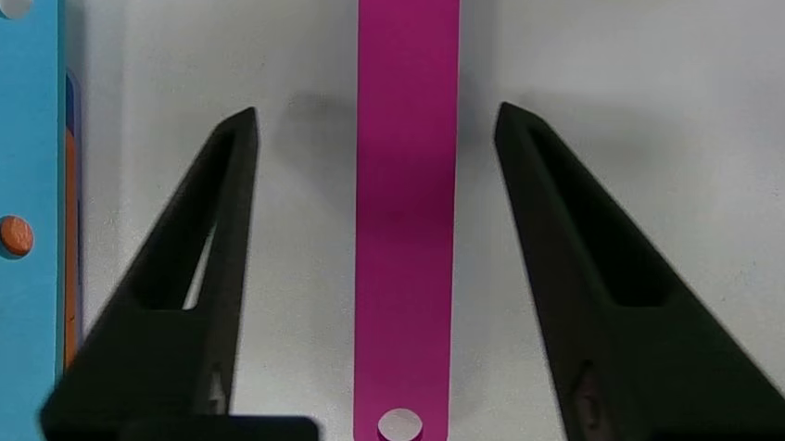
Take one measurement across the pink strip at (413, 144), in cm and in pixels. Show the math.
Actual size ~ 1.9 cm
Opposite edges: (357, 144), (455, 145)
Size in the image = sqrt((455 - 357)**2 + (145 - 144)**2) = 98 px
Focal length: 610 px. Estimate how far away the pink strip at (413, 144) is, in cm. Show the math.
Distance from the camera = focal length * actual size / size in the image = 610 * 1.9 / 98 = 11.8 cm
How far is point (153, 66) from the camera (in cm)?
13.3
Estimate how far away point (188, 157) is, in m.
0.13
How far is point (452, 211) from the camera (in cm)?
12.0
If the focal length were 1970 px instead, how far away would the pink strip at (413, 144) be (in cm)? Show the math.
Distance from the camera = focal length * actual size / size in the image = 1970 * 1.9 / 98 = 38.2 cm
